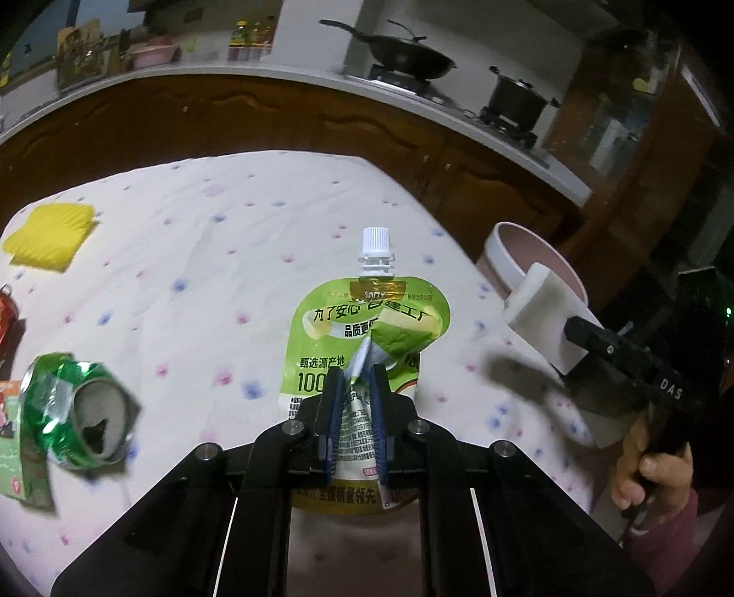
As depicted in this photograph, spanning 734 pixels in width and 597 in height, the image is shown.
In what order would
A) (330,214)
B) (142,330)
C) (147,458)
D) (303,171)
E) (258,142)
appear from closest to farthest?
1. (147,458)
2. (142,330)
3. (330,214)
4. (303,171)
5. (258,142)

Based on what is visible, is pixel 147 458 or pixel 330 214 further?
pixel 330 214

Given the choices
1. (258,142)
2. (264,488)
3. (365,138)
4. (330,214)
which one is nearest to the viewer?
(264,488)

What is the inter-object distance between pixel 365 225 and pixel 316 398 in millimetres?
267

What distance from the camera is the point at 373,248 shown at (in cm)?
14.7

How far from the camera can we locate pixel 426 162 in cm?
75.1

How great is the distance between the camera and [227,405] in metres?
0.162

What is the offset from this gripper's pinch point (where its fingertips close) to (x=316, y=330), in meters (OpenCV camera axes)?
(-0.017, -0.022, 0.001)

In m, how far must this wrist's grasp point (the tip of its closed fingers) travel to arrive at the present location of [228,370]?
0.098

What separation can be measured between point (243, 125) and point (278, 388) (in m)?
0.963

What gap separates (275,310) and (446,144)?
73.8cm

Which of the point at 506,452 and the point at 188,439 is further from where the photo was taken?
the point at 188,439

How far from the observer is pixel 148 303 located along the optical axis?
0.619ft

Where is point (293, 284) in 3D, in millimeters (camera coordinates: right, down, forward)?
(-53, -16, 244)

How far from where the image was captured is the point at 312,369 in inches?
4.88

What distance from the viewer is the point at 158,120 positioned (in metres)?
0.797

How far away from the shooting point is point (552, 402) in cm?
22.6

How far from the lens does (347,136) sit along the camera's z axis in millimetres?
757

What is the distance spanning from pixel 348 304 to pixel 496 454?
94mm

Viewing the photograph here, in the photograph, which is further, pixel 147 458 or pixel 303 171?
pixel 303 171

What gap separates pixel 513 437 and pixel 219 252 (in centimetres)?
31.1

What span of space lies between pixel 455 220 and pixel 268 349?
822 millimetres

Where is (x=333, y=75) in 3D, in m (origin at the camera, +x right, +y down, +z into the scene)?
(-0.066, -0.737, 0.705)

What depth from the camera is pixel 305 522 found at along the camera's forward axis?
127mm

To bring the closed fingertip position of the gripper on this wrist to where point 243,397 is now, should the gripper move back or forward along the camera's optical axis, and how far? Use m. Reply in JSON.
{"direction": "forward", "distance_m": 0.039}

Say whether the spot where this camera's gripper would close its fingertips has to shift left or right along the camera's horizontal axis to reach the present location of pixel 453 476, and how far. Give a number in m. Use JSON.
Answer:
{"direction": "right", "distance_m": 0.026}

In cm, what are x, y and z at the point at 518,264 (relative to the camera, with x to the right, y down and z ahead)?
(31.9, -7.4, 48.1)
